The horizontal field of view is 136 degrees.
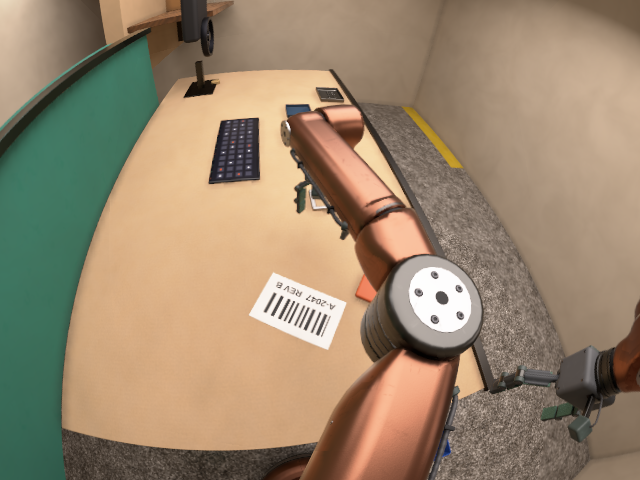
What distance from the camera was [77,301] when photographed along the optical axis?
531mm

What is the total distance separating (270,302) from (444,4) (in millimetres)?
3578

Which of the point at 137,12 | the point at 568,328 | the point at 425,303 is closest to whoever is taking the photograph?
the point at 425,303

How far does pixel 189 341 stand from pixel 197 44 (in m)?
2.990

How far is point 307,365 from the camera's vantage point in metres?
0.544

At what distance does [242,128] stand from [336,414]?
3.698 feet

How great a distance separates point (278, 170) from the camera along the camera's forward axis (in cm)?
91.8

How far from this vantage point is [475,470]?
90.3 centimetres

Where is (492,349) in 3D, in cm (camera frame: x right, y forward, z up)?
(109.1, 135.9, -69.2)

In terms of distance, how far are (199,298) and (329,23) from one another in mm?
2986

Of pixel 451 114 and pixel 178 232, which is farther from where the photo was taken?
pixel 451 114

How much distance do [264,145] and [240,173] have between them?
202mm

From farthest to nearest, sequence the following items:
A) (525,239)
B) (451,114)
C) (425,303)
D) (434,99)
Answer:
(434,99) > (451,114) > (525,239) > (425,303)

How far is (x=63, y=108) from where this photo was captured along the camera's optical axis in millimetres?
450

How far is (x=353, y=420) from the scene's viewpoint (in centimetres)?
15.9

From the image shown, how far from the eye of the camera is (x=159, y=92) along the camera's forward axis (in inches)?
96.02

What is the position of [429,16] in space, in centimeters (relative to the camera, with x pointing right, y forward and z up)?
(128.3, 219.4, 261.8)

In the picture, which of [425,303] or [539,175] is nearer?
[425,303]

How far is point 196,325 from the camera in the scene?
565mm

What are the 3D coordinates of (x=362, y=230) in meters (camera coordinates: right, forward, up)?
(0.045, 0.284, 0.010)

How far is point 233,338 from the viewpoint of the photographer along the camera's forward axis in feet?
1.838

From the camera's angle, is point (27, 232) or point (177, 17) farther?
point (177, 17)

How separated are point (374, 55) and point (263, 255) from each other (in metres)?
3.031
